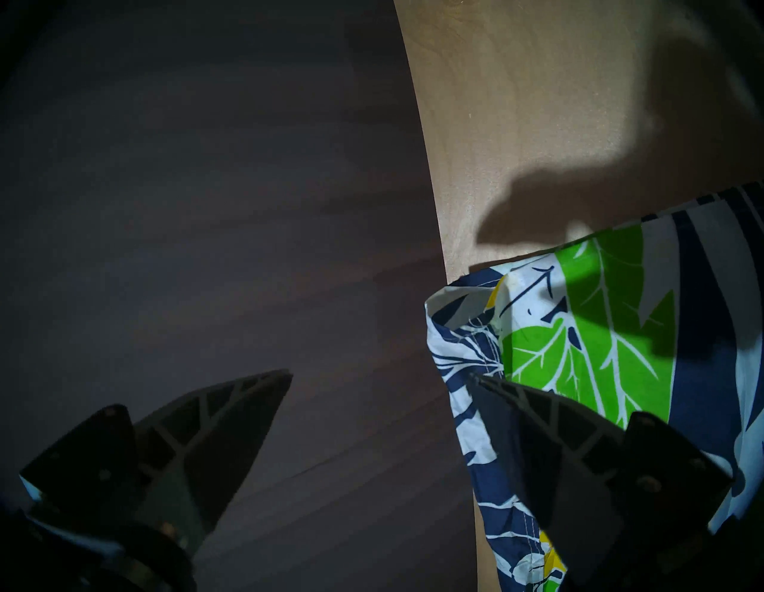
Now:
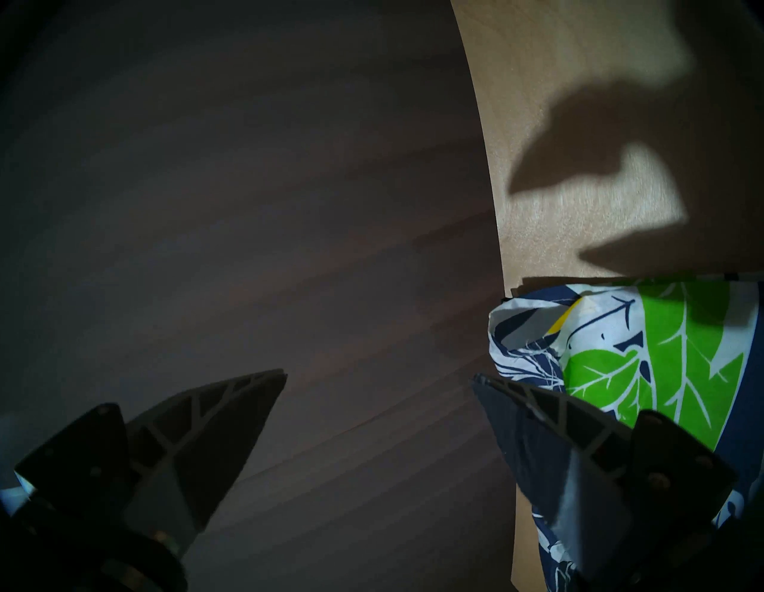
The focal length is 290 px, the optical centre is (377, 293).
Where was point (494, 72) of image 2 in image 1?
[434, 87]
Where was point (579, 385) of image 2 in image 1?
[515, 369]
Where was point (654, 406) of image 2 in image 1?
[591, 374]
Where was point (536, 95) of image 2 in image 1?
[465, 102]
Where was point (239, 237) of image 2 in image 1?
[202, 254]
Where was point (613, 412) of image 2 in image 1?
[553, 392]
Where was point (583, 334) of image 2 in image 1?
[511, 313]
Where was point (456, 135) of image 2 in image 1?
[421, 181]
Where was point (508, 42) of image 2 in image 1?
[444, 60]
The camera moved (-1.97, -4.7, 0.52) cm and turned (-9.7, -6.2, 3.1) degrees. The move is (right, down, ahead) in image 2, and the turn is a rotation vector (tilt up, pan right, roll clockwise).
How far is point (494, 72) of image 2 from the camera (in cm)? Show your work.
Same point in image 1: (434, 87)
Lens distortion: too large to triangulate
Estimated depth ≈ 15.5 cm
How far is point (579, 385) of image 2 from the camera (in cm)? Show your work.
Same point in image 1: (515, 369)
Lens distortion: too large to triangulate
Estimated depth ≈ 17.1 cm
